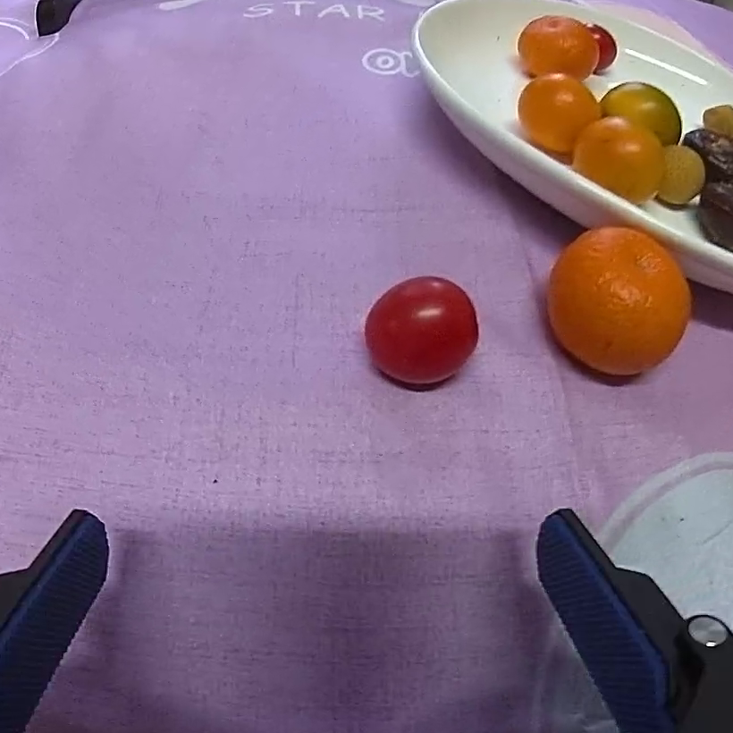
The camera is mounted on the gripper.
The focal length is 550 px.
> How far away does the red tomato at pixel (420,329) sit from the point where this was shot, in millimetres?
It's 138 mm away.
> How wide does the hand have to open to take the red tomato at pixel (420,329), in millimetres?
roughly 30 mm
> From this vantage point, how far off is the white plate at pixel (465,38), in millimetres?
It's roughly 250 mm from the lens.
